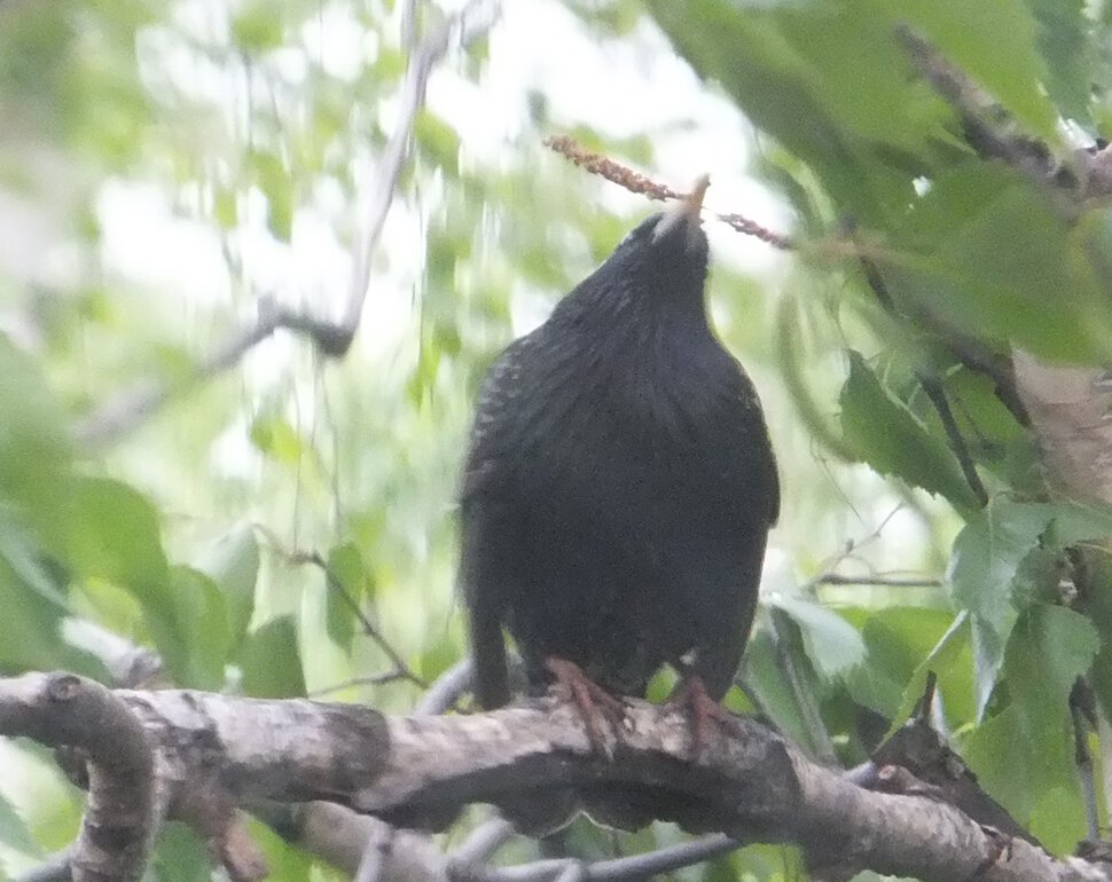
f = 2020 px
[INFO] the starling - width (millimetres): 87
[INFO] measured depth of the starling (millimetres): 546
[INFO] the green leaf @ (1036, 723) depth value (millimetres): 495
